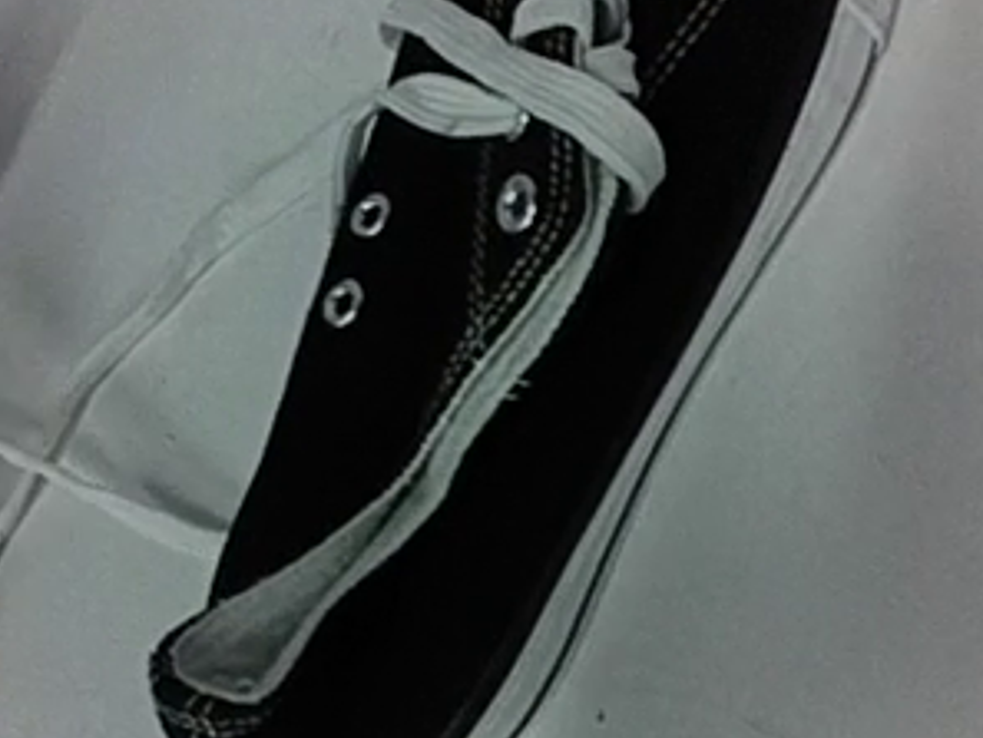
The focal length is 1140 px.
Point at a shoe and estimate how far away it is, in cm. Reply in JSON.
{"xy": [369, 666], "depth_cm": 17.7}
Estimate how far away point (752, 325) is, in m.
0.21
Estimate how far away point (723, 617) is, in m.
0.20
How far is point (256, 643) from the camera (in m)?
0.17
